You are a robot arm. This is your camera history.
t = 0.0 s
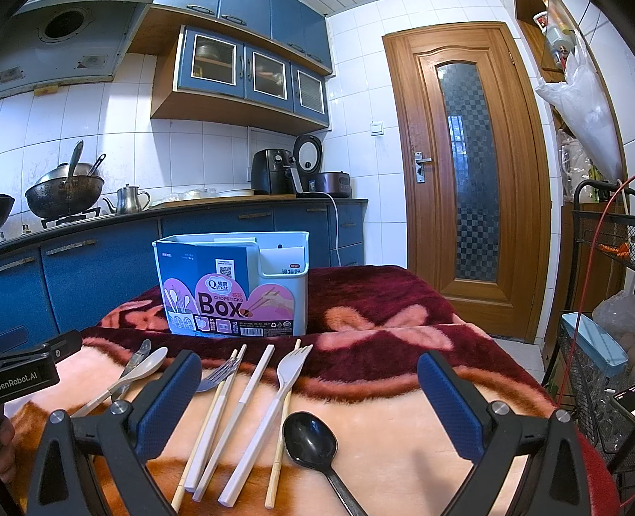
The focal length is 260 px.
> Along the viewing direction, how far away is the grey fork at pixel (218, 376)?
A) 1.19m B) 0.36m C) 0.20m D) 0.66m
C)
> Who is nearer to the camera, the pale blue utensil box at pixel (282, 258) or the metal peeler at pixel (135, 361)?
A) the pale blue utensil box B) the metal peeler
B)
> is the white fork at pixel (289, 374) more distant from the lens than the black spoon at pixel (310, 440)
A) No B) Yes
B)
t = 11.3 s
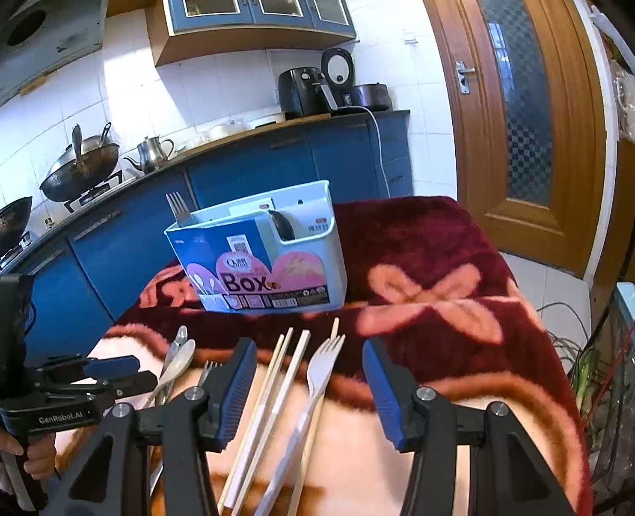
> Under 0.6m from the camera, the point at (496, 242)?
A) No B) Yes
A)
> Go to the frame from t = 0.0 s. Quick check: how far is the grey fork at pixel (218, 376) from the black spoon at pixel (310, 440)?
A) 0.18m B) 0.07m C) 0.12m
C)
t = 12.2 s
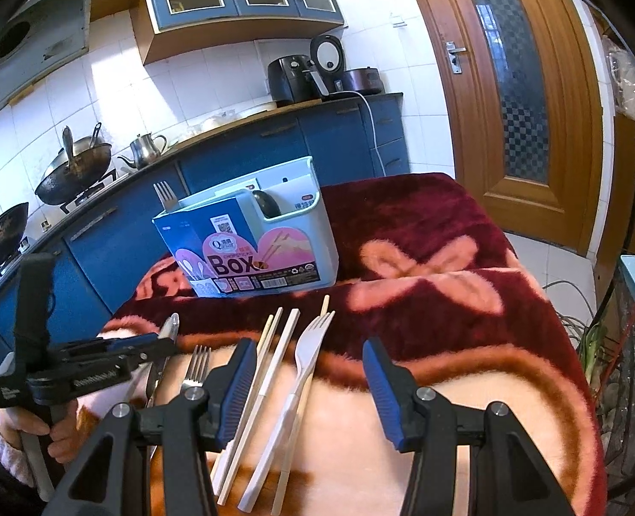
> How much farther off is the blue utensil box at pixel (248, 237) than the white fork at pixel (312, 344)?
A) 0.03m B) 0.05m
B)
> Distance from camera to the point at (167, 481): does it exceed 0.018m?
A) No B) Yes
B)
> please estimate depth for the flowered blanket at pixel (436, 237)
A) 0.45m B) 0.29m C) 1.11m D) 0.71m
B)
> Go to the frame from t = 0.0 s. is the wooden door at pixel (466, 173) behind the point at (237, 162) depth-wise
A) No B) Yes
A)
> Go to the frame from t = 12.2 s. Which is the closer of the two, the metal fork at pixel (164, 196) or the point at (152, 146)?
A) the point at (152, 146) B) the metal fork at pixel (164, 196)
B)
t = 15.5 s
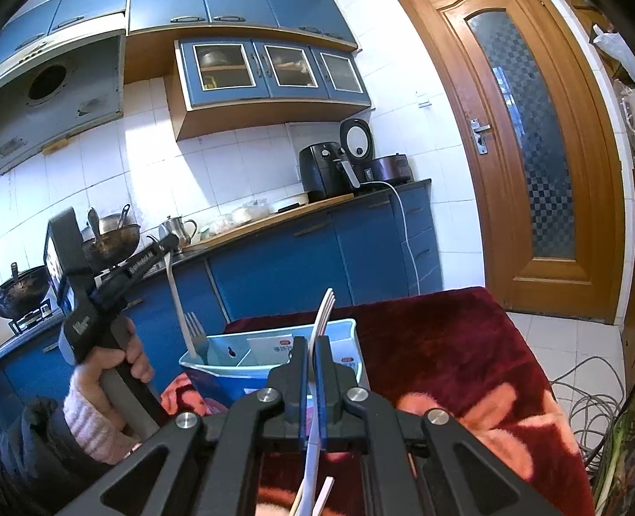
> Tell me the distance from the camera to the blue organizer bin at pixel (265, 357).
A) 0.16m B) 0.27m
B)
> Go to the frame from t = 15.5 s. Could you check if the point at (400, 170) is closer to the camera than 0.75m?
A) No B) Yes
A)
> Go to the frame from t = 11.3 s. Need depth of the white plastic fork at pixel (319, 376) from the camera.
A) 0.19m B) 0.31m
A)
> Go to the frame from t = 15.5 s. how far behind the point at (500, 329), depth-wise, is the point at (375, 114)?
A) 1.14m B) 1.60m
A)
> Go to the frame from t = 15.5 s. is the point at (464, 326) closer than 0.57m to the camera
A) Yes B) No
A)
